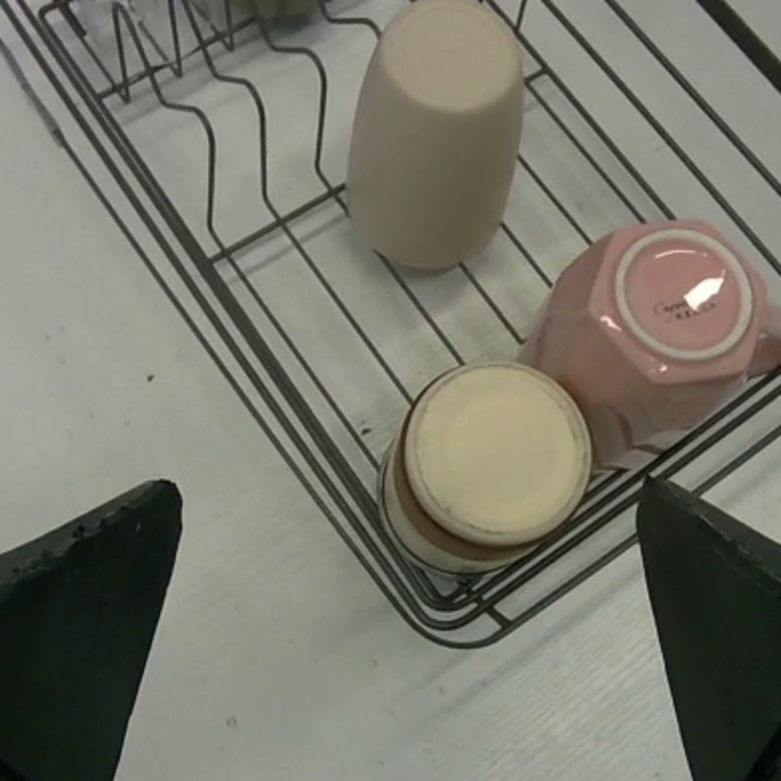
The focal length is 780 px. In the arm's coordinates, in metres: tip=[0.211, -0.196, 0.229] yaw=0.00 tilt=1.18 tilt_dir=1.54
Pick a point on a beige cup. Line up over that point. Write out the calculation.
Beige cup: pixel (439, 105)
Spot straight below the gripper: (388, 611)
Gap right in the image ≈ 0.013 m
Gap up in the image ≈ 0.166 m
Image right, in the arm's axes = (cos(yaw), sin(yaw)) = (cos(0.00), sin(0.00)) = (1.000, 0.000)
Image up, in the arm's axes = (-sin(yaw), cos(yaw)) = (0.000, 1.000)
Move = gap right · image right + gap up · image up = 0.013 · (1.000, 0.000) + 0.166 · (0.000, 1.000) = (0.013, 0.166) m
Goal = tip + move = (0.211, -0.196) + (0.013, 0.166) = (0.224, -0.030) m
Length of the move = √(0.013² + 0.166²) = 0.167 m
Lined up to begin with (within 0.02 m)? 0.167 ≥ 0.02, so no
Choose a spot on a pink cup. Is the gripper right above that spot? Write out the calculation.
Pink cup: pixel (657, 323)
Spot straight below the gripper: (388, 611)
Gap right in the image ≈ 0.086 m
Gap up in the image ≈ 0.083 m
Image right, in the arm's axes = (cos(yaw), sin(yaw)) = (cos(0.00), sin(0.00)) = (1.000, 0.000)
Image up, in the arm's axes = (-sin(yaw), cos(yaw)) = (0.000, 1.000)
Move = gap right · image right + gap up · image up = 0.086 · (1.000, 0.000) + 0.083 · (0.000, 1.000) = (0.086, 0.083) m
Goal = tip + move = (0.211, -0.196) + (0.086, 0.083) = (0.297, -0.113) m
Length of the move = √(0.086² + 0.083²) = 0.120 m
Lined up (within 0.02 m)? 0.120 ≥ 0.02, so no
